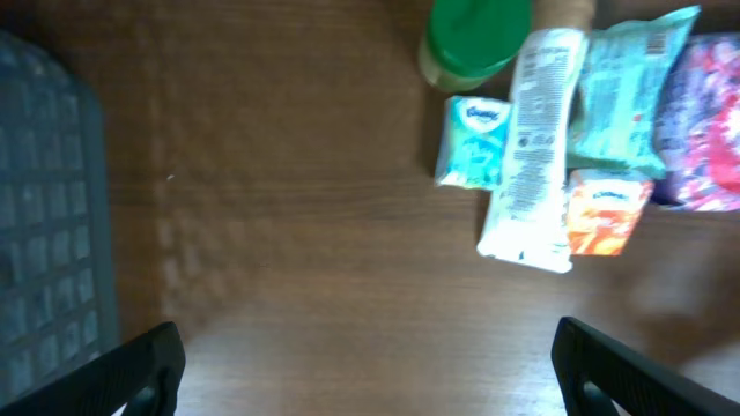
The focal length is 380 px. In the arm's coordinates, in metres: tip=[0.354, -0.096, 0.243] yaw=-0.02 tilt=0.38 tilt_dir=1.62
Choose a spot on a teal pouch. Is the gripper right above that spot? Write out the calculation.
Teal pouch: at (476, 116)
Spot straight below the gripper: (377, 223)
Offset right in the image ≈ 0.079 m
Offset up in the image ≈ 0.094 m
Image right, in the arm's axes = (cos(yaw), sin(yaw)) = (cos(-0.02), sin(-0.02)) = (1.000, -0.020)
Image up, in the arm's axes = (-sin(yaw), cos(yaw)) = (0.020, 1.000)
Move = offset right × image right + offset up × image up = 0.079 × (1.000, -0.020) + 0.094 × (0.020, 1.000) = (0.081, 0.092) m
New position = tip + move = (0.354, -0.096) + (0.081, 0.092) = (0.435, -0.004) m
Distance to move = √(0.081² + 0.092²) = 0.123 m
Lined up (within 0.02 m)? 0.123 ≥ 0.02, so no
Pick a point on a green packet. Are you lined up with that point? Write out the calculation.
Green packet: at (636, 47)
Spot straight below the gripper: (377, 223)
Offset right in the image ≈ 0.195 m
Offset up in the image ≈ 0.143 m
Image right, in the arm's axes = (cos(yaw), sin(yaw)) = (cos(-0.02), sin(-0.02)) = (1.000, -0.020)
Image up, in the arm's axes = (-sin(yaw), cos(yaw)) = (0.020, 1.000)
Move = offset right × image right + offset up × image up = 0.195 × (1.000, -0.020) + 0.143 × (0.020, 1.000) = (0.198, 0.139) m
New position = tip + move = (0.354, -0.096) + (0.198, 0.139) = (0.552, 0.043) m
Distance to move = √(0.198² + 0.139²) = 0.242 m
Lined up (within 0.02 m)? 0.242 ≥ 0.02, so no
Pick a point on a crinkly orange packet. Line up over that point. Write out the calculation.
Crinkly orange packet: at (609, 192)
Spot straight below the gripper: (377, 223)
Offset right in the image ≈ 0.181 m
Offset up in the image ≈ 0.033 m
Image right, in the arm's axes = (cos(yaw), sin(yaw)) = (cos(-0.02), sin(-0.02)) = (1.000, -0.020)
Image up, in the arm's axes = (-sin(yaw), cos(yaw)) = (0.020, 1.000)
Move = offset right × image right + offset up × image up = 0.181 × (1.000, -0.020) + 0.033 × (0.020, 1.000) = (0.182, 0.029) m
New position = tip + move = (0.354, -0.096) + (0.182, 0.029) = (0.536, -0.067) m
Distance to move = √(0.182² + 0.029²) = 0.184 m
Lined up before the move (within 0.02 m)? 0.184 ≥ 0.02, so no
